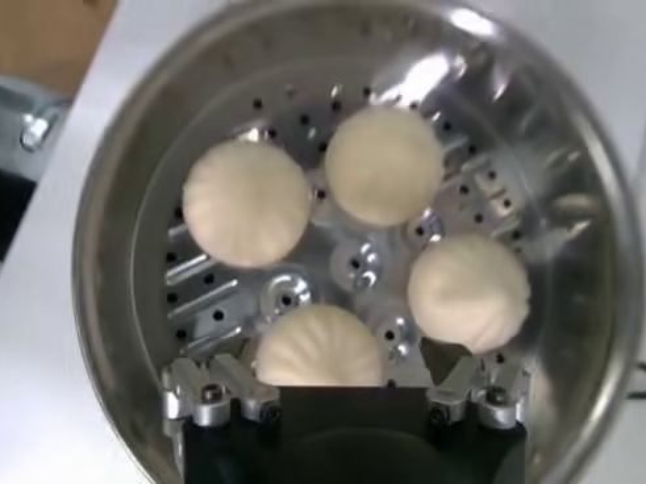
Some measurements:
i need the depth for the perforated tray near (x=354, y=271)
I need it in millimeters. The depth is 289 mm.
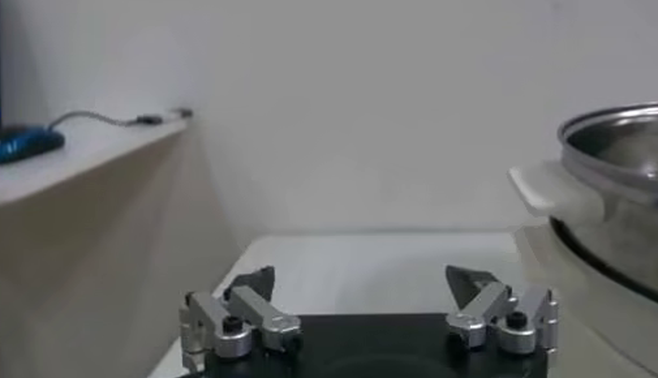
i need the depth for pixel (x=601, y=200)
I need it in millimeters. The depth is 266 mm.
